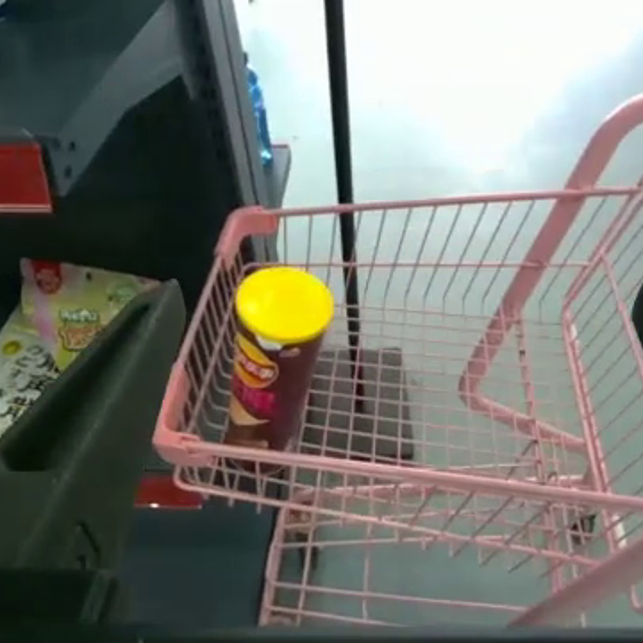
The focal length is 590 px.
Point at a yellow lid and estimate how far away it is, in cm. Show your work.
Position in the image: (284, 302)
Edges: (236, 305), (333, 305)
Size in pixels = 333 - 236 = 97 px
Real size ≈ 6.7 cm
Depth = focal length × real size / size in pixels = 590 × 6.7 / 97 = 40.8 cm
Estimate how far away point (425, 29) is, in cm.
269.2
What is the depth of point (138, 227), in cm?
77.4
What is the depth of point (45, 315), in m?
0.63
